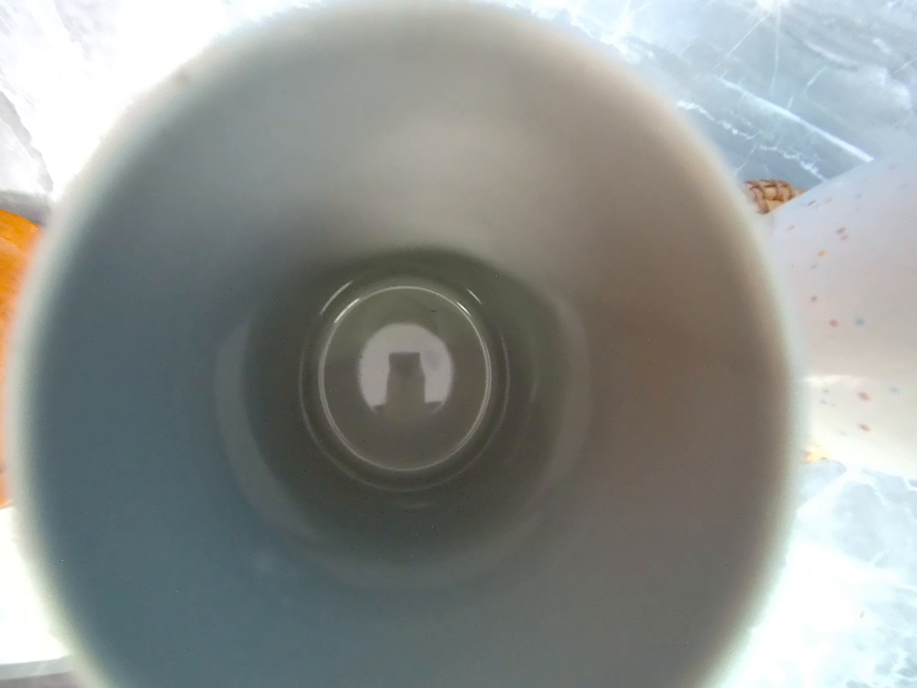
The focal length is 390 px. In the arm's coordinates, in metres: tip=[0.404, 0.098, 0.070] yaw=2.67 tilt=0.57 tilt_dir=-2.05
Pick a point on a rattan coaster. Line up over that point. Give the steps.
Rattan coaster: at (771, 193)
Where the gripper would land: (409, 487)
Error right in the picture ≈ 0.151 m
Error up in the picture ≈ 0.111 m
Picture right, in the arm's axes = (cos(yaw), sin(yaw)) = (cos(2.67), sin(2.67)) = (-0.891, 0.454)
Picture up, in the arm's axes = (-sin(yaw), cos(yaw)) = (-0.454, -0.891)
Move = error right × picture right + error up × picture up = 0.151 × (-0.891, 0.454) + 0.111 × (-0.454, -0.891) = (-0.185, -0.030) m
Goal = tip + move = (0.404, 0.098) + (-0.185, -0.030) = (0.219, 0.068) m
Distance to move = √((-0.185)² + (-0.030)²) = 0.187 m
Lined up to begin with (within 0.02 m)? 0.187 ≥ 0.02, so no
